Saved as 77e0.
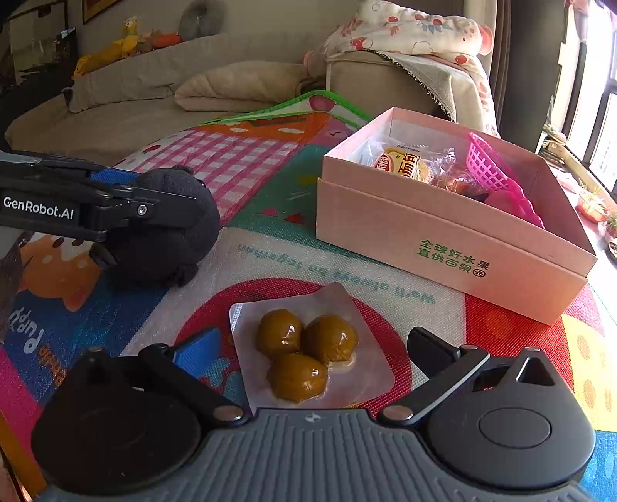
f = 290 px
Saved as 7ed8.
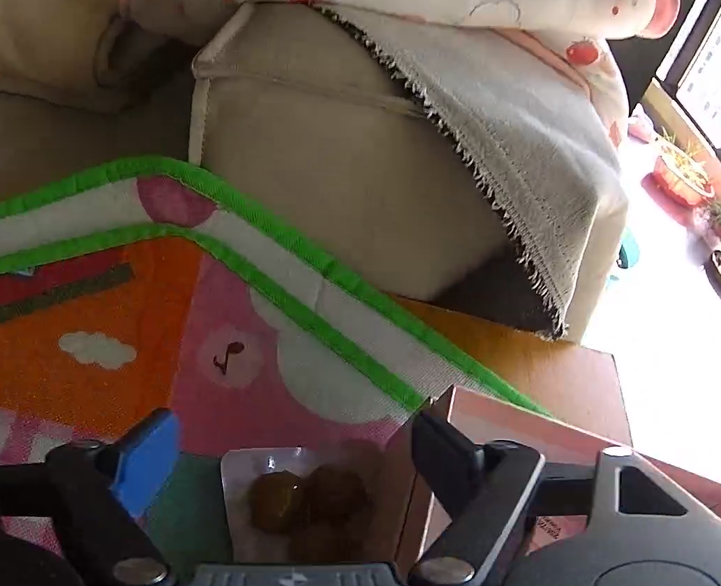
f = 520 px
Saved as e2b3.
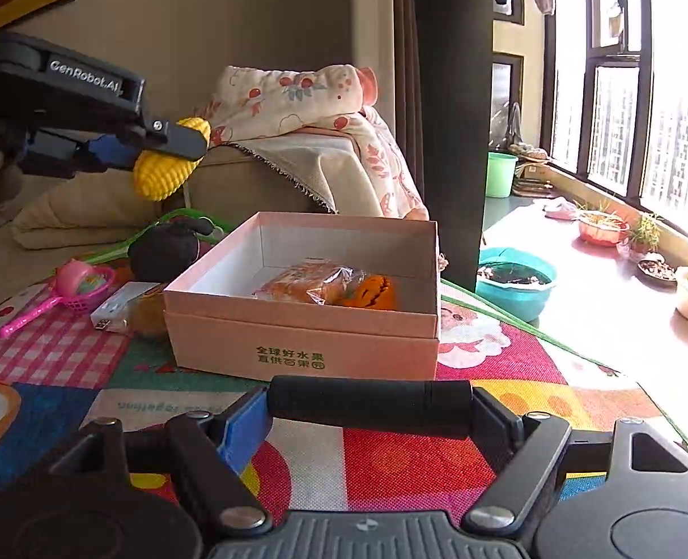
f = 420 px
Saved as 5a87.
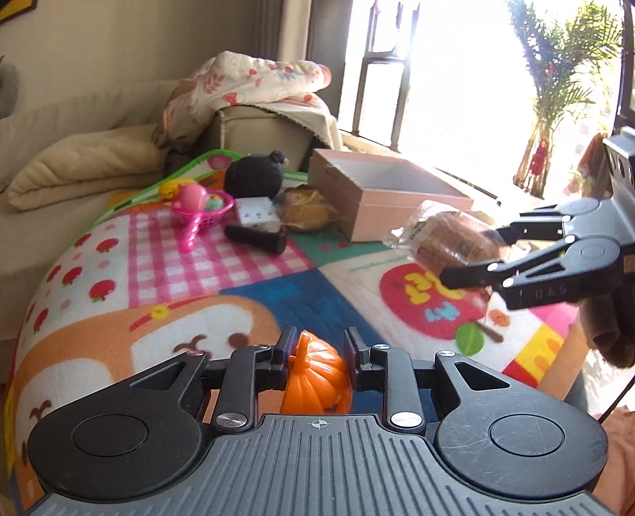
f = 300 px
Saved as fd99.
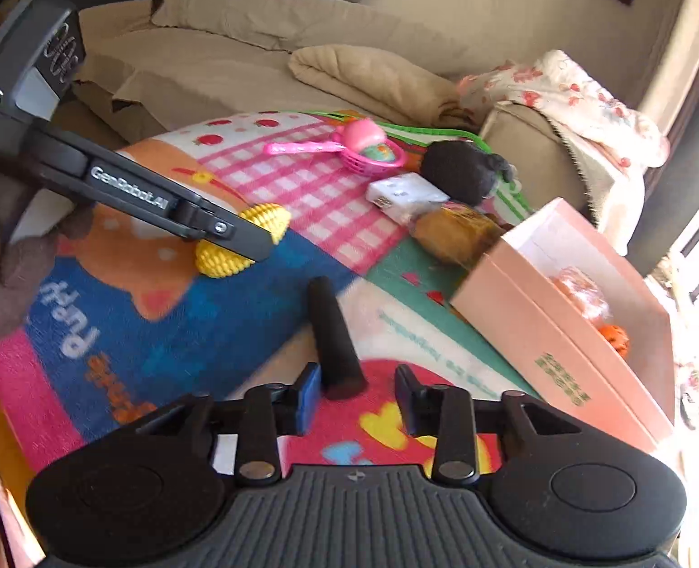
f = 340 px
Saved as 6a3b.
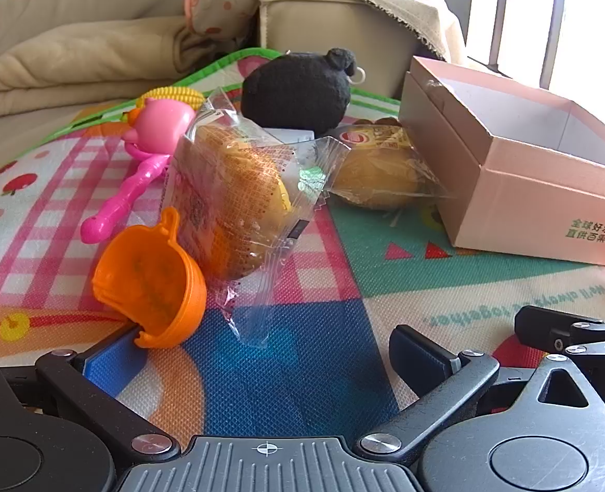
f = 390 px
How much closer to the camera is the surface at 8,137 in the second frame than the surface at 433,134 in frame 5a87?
2.005 m

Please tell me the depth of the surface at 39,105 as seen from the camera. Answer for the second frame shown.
0.425 m

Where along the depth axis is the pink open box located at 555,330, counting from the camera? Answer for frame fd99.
0.185 m

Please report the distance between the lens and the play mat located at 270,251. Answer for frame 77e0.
0.208 m

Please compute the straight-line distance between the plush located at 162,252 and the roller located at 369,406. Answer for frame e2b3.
0.366 m

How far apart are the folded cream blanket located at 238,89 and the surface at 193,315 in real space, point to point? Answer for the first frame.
0.698 m

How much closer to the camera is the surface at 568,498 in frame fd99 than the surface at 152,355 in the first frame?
0.038 m

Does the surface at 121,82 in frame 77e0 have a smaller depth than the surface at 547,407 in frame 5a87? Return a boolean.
False

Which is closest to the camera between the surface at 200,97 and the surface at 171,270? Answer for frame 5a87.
The surface at 171,270

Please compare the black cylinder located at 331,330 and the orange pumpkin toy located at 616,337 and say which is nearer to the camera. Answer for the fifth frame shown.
The black cylinder

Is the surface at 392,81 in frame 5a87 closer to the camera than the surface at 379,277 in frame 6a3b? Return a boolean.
False

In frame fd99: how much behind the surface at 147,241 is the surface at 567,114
0.189 m

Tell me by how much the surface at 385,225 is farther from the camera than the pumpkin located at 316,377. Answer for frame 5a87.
0.256 m

